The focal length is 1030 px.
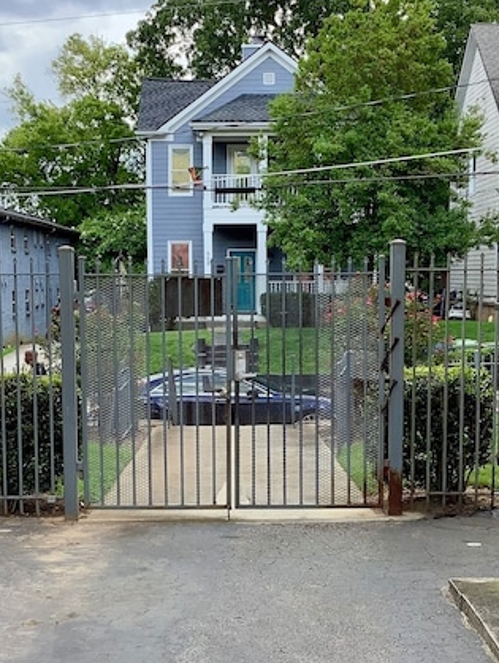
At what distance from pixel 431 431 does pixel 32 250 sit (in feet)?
92.5

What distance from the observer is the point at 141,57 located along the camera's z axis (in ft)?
160

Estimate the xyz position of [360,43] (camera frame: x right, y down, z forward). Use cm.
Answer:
(210, -542, 2009)

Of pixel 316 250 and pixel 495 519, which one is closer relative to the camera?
pixel 495 519

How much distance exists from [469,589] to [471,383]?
3.24m

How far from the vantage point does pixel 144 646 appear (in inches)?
209

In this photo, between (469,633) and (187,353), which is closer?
(469,633)

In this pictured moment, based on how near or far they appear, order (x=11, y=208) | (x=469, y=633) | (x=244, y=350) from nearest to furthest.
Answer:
(x=469, y=633), (x=244, y=350), (x=11, y=208)

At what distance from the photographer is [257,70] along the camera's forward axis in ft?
105

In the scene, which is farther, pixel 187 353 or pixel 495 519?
pixel 187 353

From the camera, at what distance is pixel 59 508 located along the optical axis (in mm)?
8842

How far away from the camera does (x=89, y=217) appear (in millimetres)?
41718

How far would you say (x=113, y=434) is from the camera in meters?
8.97

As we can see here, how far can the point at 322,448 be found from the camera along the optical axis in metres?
11.7

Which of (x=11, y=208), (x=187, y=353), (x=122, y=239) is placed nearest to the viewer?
(x=187, y=353)

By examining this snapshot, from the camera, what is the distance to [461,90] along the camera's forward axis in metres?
32.4

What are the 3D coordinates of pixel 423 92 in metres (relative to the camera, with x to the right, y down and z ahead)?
(3.36, -4.58, 20.39)

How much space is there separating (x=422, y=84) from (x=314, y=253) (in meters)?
3.89

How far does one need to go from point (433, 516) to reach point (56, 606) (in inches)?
144

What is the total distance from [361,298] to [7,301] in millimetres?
20236

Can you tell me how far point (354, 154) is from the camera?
65.3ft

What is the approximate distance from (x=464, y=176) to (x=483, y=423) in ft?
41.8

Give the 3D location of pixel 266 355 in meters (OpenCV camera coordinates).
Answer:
(0.15, 0.22, 9.08)
